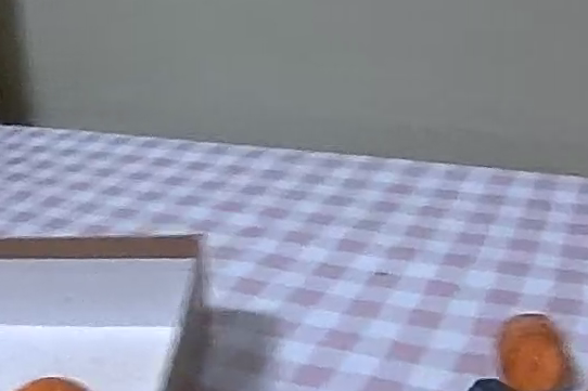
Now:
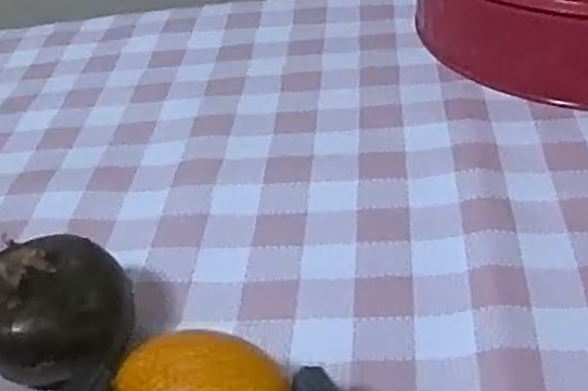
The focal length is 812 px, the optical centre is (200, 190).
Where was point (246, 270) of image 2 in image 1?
out of view
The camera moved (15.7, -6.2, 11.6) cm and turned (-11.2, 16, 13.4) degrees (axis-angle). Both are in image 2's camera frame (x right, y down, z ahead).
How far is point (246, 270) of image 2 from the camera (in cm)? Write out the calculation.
Same point in image 1: out of view, so can't triangulate
Depth by eye ≈ 21.8 cm
